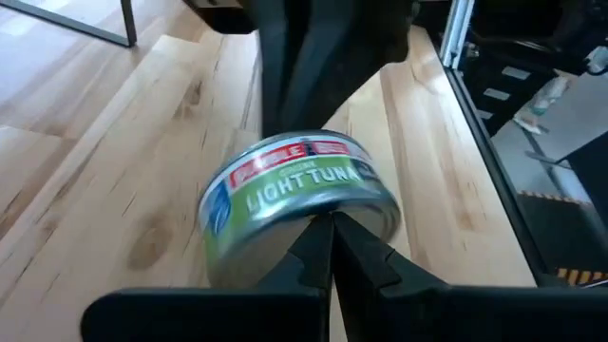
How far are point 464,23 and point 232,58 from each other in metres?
0.31

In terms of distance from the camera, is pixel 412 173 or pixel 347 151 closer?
pixel 347 151

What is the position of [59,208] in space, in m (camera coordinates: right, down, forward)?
(-0.132, 0.018, 0.163)

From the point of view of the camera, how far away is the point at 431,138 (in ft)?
0.95

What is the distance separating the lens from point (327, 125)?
0.26m

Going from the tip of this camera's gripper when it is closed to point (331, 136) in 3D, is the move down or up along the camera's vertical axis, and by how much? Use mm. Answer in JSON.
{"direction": "up", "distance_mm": 34}

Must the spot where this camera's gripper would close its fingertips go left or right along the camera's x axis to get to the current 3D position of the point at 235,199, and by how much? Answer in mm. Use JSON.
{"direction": "left", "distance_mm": 35}

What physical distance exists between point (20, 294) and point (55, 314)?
0.02 m

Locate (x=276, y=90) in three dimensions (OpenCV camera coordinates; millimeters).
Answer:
(-12, -33, 123)

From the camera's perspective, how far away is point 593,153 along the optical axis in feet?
5.96

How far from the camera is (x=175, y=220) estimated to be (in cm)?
17.5

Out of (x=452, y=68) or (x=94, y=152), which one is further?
(x=452, y=68)

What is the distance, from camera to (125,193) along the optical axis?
17.7cm

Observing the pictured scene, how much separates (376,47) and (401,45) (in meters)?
0.01

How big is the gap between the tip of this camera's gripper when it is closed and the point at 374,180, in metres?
0.03

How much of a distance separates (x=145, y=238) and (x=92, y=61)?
0.17 metres

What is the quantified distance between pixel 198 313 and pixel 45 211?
177 mm

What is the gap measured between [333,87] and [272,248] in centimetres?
6.9

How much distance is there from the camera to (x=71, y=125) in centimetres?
19.7

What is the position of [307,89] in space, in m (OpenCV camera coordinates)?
(0.001, -0.032, 0.119)

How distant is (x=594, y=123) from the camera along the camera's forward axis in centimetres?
228.9

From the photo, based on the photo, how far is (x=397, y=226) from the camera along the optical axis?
126mm

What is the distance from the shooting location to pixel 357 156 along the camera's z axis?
121 millimetres

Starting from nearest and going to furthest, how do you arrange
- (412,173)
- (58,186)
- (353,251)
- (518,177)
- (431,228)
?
(353,251) → (58,186) → (431,228) → (412,173) → (518,177)

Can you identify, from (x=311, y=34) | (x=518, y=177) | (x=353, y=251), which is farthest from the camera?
(x=518, y=177)

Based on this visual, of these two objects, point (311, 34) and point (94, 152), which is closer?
point (311, 34)

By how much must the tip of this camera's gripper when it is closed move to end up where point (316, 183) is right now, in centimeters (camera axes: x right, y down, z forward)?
(-0.6, -1.6, -0.6)
